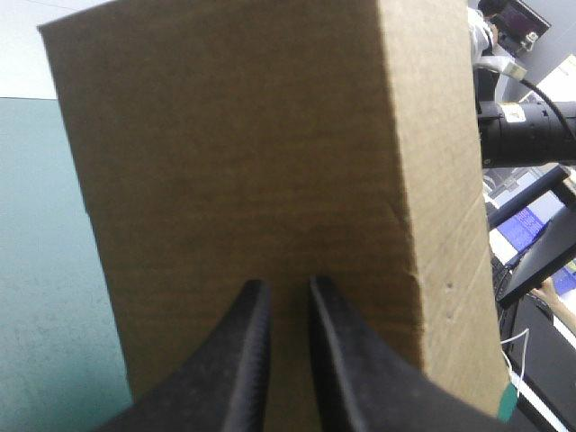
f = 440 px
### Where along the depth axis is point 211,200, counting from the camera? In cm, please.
Roughly 12.7 centimetres.

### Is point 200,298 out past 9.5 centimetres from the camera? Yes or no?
Yes

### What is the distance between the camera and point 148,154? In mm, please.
The camera is 132 millimetres from point 148,154.

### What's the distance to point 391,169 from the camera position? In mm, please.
Estimated at 106 millimetres.

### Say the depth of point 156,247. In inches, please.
I'd say 5.5 inches.

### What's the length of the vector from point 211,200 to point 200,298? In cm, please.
I'd say 3.2 centimetres.

